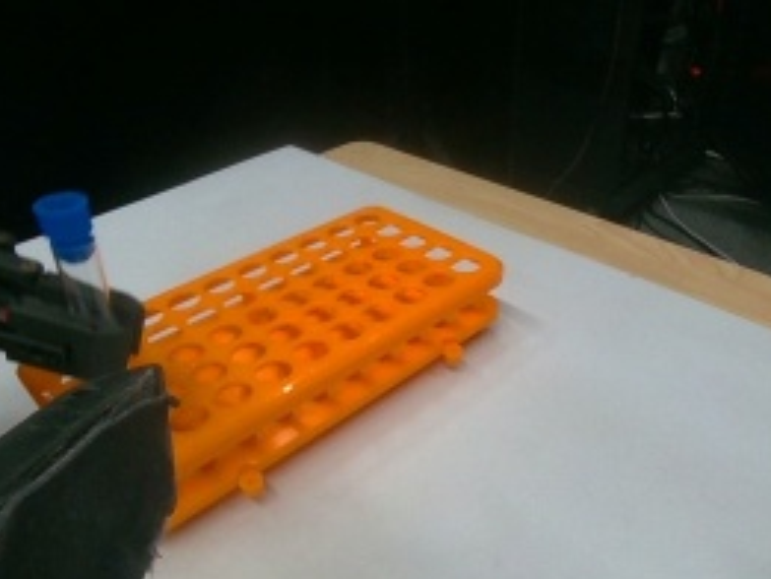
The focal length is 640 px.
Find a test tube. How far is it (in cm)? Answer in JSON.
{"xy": [60, 211], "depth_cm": 20.6}
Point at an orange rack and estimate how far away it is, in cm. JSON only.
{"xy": [302, 329], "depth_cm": 33.2}
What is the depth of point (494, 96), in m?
1.56
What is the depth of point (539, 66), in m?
1.48
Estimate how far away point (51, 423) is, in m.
0.07
